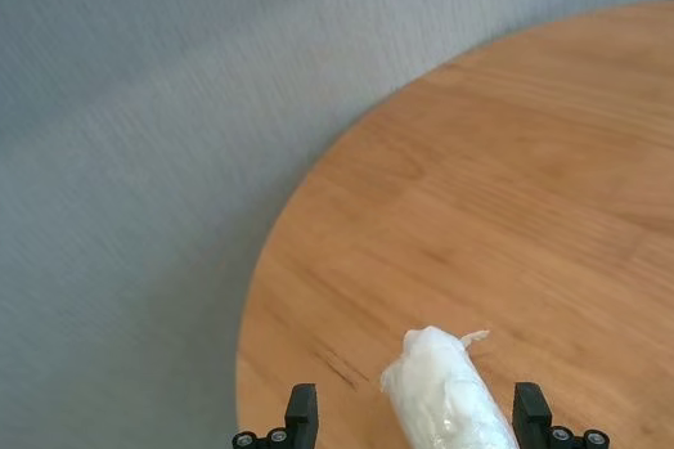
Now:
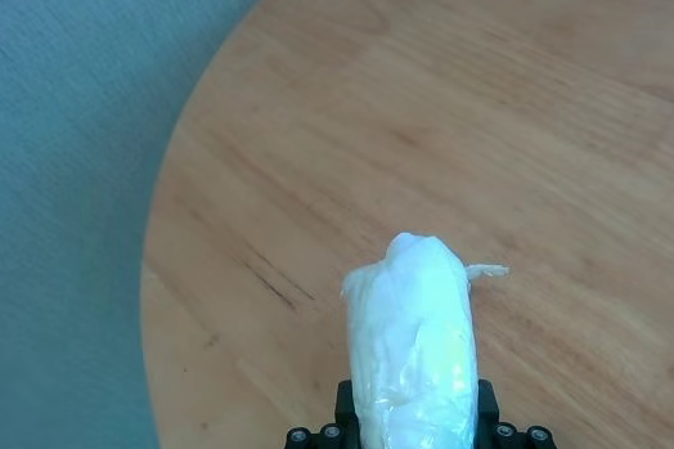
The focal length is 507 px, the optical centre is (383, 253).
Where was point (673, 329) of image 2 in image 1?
[644, 398]
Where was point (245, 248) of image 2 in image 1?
[315, 343]
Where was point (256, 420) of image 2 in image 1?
out of view
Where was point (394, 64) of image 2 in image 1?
[427, 202]
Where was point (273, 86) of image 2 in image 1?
[335, 220]
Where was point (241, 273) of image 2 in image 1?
[313, 361]
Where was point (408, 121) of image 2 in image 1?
[439, 244]
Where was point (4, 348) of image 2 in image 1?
[96, 439]
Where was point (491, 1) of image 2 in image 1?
[501, 153]
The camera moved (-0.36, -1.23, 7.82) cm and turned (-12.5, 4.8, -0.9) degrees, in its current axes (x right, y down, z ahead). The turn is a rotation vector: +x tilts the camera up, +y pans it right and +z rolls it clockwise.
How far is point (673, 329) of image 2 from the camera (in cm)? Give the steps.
Match in image 1: (644, 398)
Lens distortion: small
Corrected for the turn = (644, 398) rotated by (12.5, -4.8, 0.9) degrees = (583, 284)
Shift in x = 583 − 673 = -90 px
Pixels from centre = 583 − 383 = 200 px
Depth = (focal length × move right − pixels from centre × move ahead) / shift = (507 × (-0.36) − 200 × 7.82) / (-90) = (-182.52 − 1564) / (-90) = -1746.52 / (-90) = 19.4 cm
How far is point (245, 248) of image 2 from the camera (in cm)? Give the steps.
Match in image 1: (315, 343)
Lens distortion: small
Corrected for the turn = (315, 343) rotated by (12.5, -4.8, 0.9) degrees = (272, 230)
Shift in x = 272 − 245 = 27 px
Pixels from centre = 272 − 383 = -111 px
Depth = (focal length × move right − pixels from centre × move ahead) / shift = (507 × (-0.36) − (-111) × 7.82) / 27 = (-182.52 − (-868.02)) / 27 = 685.5 / 27 = 25.4 cm
